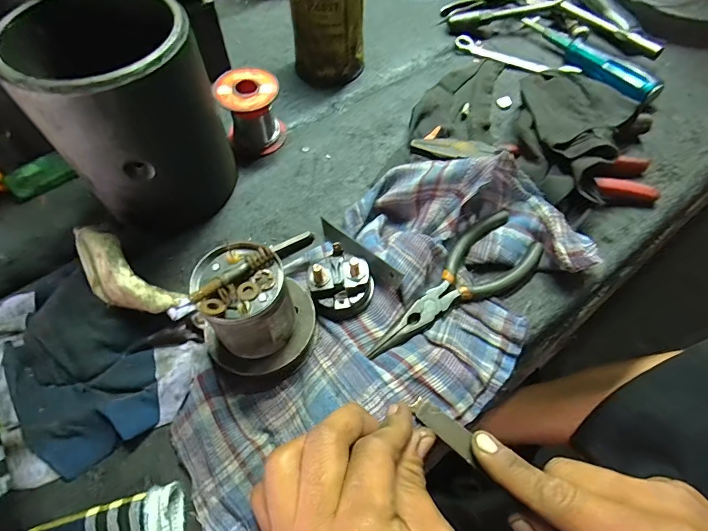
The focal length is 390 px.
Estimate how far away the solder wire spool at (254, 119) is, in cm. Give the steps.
Edges: (237, 68), (269, 154)
Physical size across the view ≈ 8.3 cm
Apparent size = √((269 − 237)² + (154 − 68)²) = 92 px
Depth = focal length × physical size / apparent size = 390 × 8.3 / 92 = 35.2 cm
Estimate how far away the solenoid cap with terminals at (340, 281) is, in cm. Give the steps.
Edges: (339, 241), (339, 322)
Physical size across the view ≈ 5.6 cm
Apparent size = 322 − 241 = 81 px
Depth = focal length × physical size / apparent size = 390 × 5.6 / 81 = 27.0 cm
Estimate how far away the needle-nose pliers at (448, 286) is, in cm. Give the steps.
Edges: (367, 354), (537, 266)
Physical size across the view ≈ 13.6 cm
Apparent size = √((537 − 367)² + (354 − 266)²) = 191 px
Depth = focal length × physical size / apparent size = 390 × 13.6 / 191 = 27.8 cm
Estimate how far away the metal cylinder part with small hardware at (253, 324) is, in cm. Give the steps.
Edges: (251, 241), (252, 377)
Physical size across the view ≈ 8.3 cm
Apparent size = √((252 − 251)² + (377 − 241)²) = 136 px
Depth = focal length × physical size / apparent size = 390 × 8.3 / 136 = 23.8 cm
